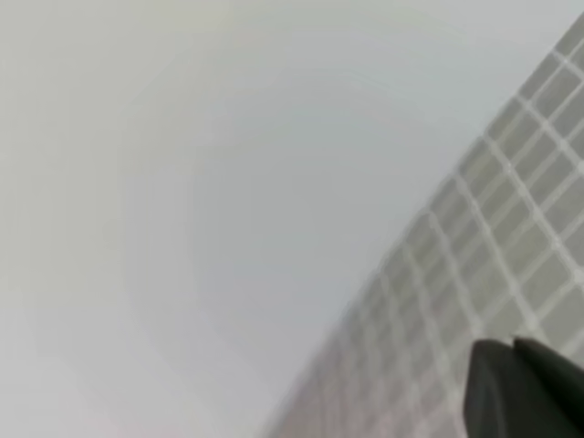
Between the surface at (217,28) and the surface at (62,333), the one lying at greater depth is the surface at (62,333).
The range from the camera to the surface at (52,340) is 46.7 cm.
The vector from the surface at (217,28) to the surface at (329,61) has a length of 8.1 cm.
